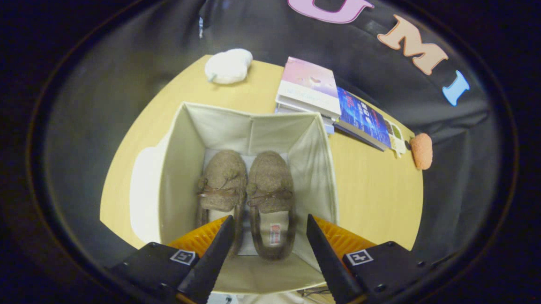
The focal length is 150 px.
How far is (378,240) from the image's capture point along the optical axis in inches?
11.23

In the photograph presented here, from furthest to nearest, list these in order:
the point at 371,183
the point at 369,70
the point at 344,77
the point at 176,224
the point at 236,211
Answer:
the point at 344,77 > the point at 369,70 > the point at 371,183 > the point at 236,211 > the point at 176,224

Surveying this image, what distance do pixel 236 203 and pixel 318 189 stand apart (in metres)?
0.131

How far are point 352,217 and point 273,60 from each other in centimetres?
78.5

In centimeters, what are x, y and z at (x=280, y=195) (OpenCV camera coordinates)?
(1.5, 7.7, 22.9)

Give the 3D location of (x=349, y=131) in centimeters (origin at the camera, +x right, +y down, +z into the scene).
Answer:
(22.3, -7.0, 39.8)

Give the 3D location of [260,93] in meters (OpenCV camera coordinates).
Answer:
(-0.032, -0.203, 0.433)

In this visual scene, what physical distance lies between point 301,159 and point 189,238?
0.204 m

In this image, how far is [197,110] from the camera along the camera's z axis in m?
0.185

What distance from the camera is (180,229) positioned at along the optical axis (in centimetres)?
15.8

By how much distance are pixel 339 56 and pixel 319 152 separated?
625mm

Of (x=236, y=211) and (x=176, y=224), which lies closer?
(x=176, y=224)

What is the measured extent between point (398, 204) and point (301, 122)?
1.592 feet

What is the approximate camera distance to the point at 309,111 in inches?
13.49

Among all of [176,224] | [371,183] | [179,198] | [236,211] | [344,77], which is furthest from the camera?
[344,77]

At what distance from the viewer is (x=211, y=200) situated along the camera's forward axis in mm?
220

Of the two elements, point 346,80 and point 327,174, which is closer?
point 327,174

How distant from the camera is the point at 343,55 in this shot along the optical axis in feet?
1.602

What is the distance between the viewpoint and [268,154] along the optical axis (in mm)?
277

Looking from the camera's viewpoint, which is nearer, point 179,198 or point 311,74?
point 179,198

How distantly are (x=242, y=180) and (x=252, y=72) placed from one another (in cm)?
45.1

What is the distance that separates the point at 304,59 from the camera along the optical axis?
0.576 meters

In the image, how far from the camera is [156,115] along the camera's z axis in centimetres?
32.1
